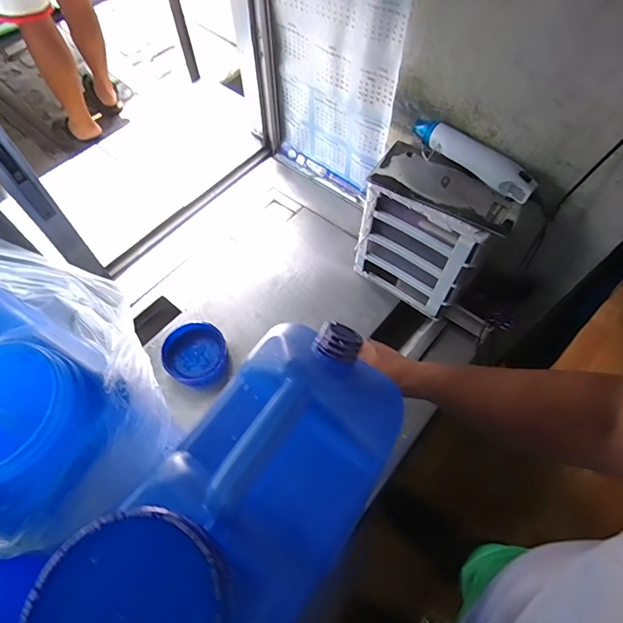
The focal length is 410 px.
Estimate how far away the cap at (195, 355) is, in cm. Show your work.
Opposite edges: (161, 355), (229, 355)
Physical size ≈ 13.1 cm
Size in the image = 229 - 161 = 68 px
Distance from the camera = focal length × physical size / size in the image = 410 × 13.1 / 68 = 79.0 cm
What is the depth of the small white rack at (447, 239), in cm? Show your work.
Opposite edges: (368, 176), (490, 252)
Physical size ≈ 27.0 cm
Size in the image = √((490 - 368)² + (252 - 176)²) = 144 px
Distance from the camera = focal length × physical size / size in the image = 410 × 27.0 / 144 = 76.9 cm
